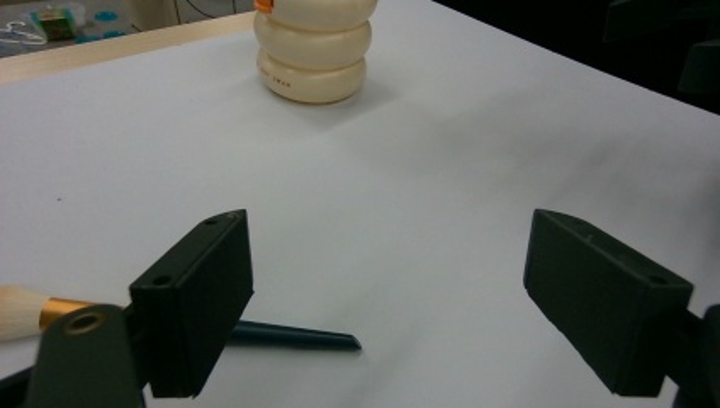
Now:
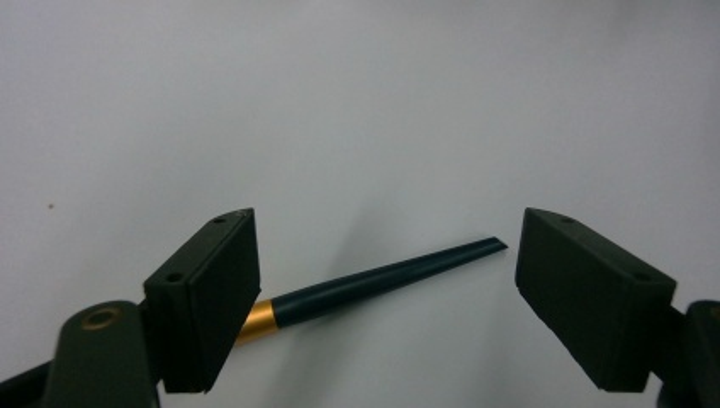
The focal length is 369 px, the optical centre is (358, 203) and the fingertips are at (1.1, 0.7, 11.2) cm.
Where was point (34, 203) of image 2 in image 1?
[44, 195]
